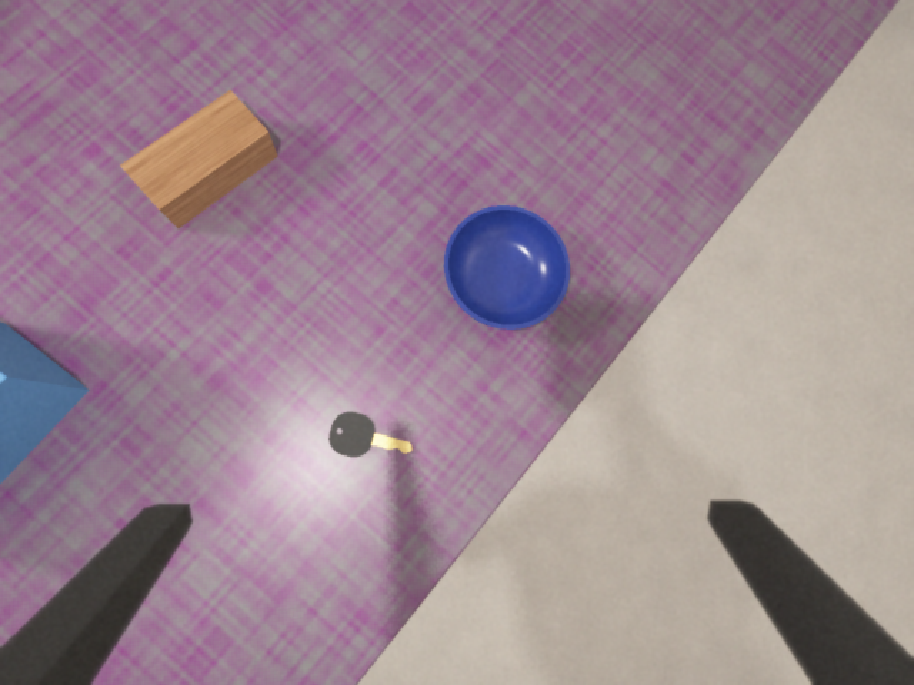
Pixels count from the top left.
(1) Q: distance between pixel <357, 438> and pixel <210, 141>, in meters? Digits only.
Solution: 0.20
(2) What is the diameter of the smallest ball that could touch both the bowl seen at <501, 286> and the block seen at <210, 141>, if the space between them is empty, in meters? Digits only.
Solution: 0.13
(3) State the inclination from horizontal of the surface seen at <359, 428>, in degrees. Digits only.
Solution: 0
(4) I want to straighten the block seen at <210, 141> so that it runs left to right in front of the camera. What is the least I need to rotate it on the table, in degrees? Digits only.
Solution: 42
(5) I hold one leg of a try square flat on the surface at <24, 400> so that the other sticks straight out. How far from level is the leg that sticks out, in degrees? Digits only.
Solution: 0
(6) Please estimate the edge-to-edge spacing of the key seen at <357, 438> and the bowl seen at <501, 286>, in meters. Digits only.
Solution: 0.09
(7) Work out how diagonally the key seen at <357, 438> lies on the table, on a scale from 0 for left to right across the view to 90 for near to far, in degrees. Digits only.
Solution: 14
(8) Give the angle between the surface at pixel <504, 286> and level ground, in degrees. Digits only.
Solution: 0
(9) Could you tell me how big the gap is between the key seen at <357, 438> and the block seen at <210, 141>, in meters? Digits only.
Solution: 0.16
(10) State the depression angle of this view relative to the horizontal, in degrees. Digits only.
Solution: 78
